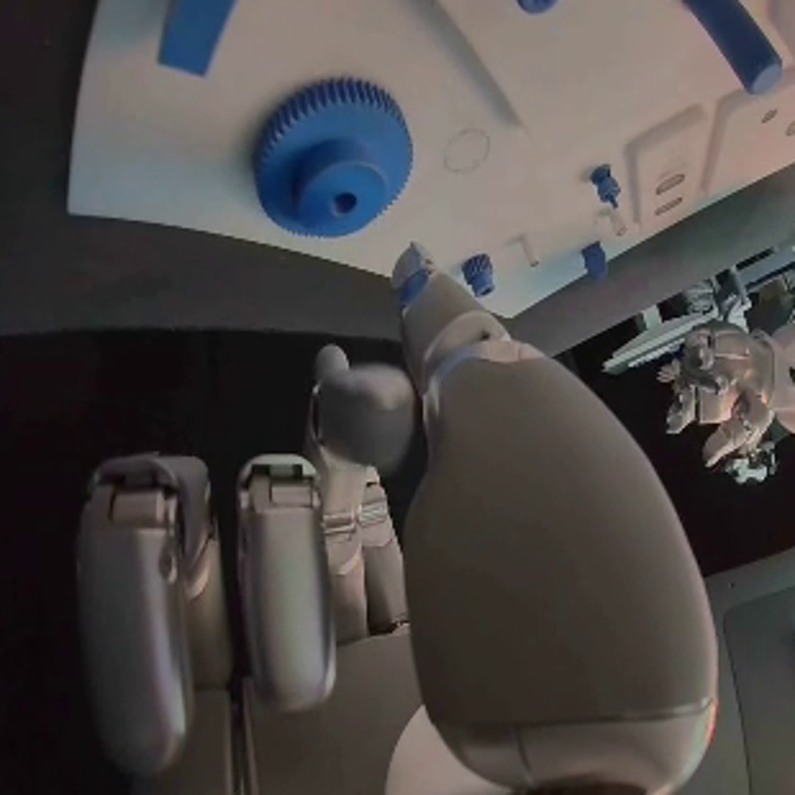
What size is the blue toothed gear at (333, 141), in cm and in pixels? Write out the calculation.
Physical size ≈ 4.7 cm
Edges: (333, 80), (333, 237)
Size in pixels = 237 − 80 = 157 px
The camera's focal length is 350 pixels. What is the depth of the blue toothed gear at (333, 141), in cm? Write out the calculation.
Depth = focal length × physical size ÷ size in pixels = 350 × 4.7 ÷ 157 = 10.5 cm
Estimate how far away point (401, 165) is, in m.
0.114
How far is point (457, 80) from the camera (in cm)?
10.2
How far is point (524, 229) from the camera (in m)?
0.216
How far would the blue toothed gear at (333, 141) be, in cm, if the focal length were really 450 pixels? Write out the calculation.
Depth = focal length × physical size ÷ size in pixels = 450 × 4.7 ÷ 157 = 13.5 cm
